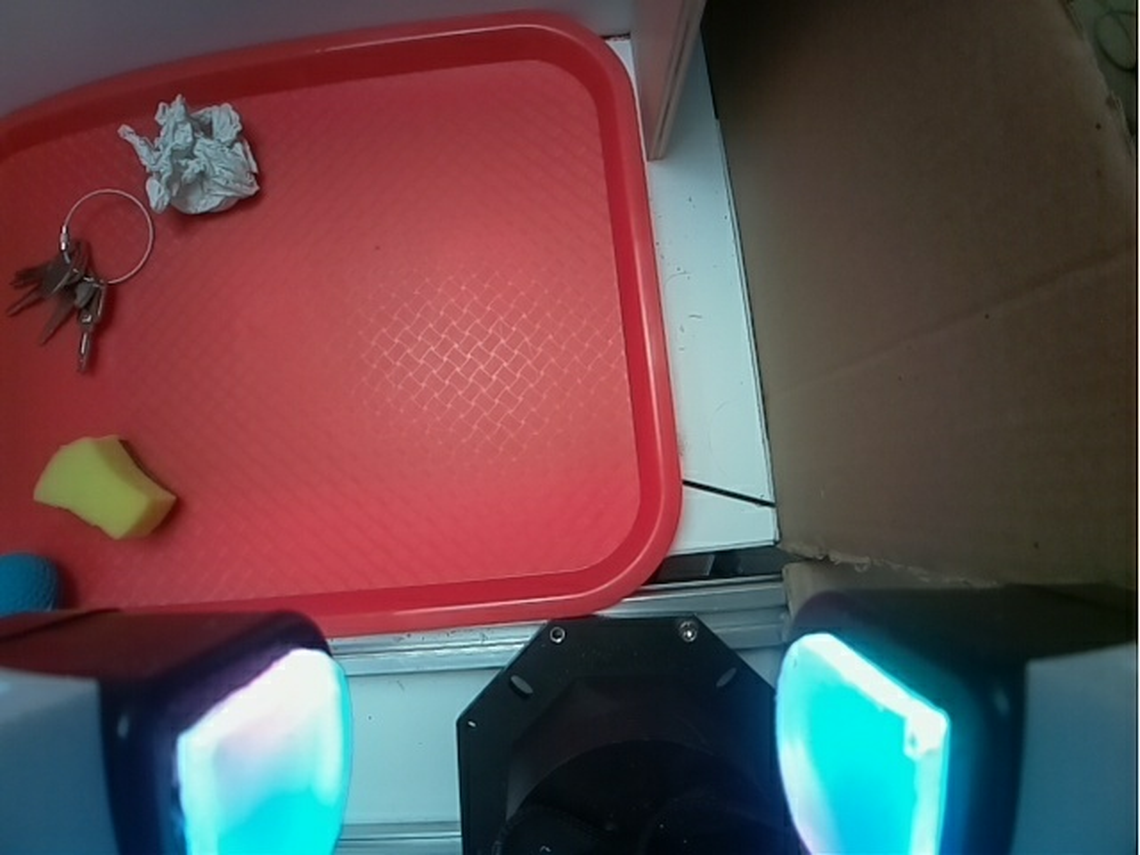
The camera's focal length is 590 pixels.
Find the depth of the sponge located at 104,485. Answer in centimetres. Looks like 28 centimetres.
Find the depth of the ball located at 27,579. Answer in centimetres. Looks like 30 centimetres.
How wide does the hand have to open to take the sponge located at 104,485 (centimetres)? Around 4 centimetres across.
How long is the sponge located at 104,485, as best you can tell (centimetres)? Approximately 6 centimetres.
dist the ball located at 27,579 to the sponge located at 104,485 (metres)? Approximately 0.08 metres.
